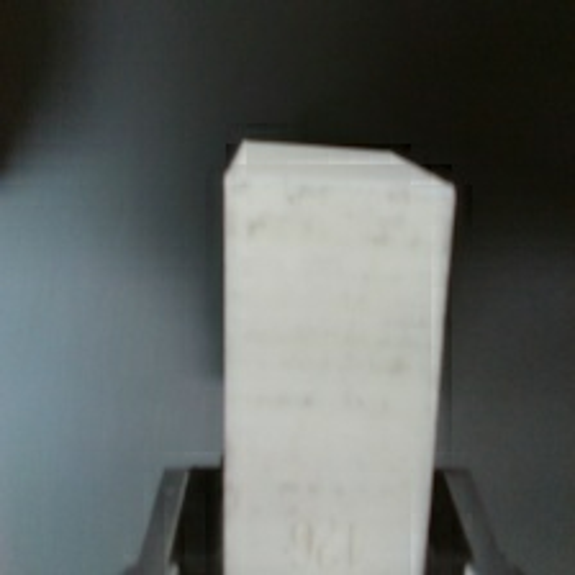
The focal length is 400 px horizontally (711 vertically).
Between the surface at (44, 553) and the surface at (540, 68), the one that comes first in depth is the surface at (540, 68).
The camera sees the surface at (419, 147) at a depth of 3.6 inches.
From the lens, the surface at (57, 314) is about 4.0 inches away.
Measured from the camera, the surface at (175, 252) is 3.9 inches away.
